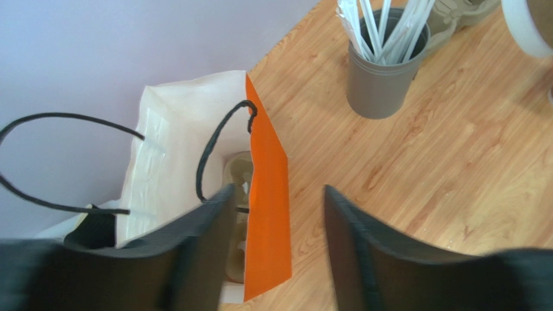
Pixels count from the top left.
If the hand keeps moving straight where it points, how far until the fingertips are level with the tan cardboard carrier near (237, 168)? The tan cardboard carrier near (237, 168) is 24.8 cm ahead.
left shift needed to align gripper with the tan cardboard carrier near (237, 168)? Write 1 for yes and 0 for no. 1
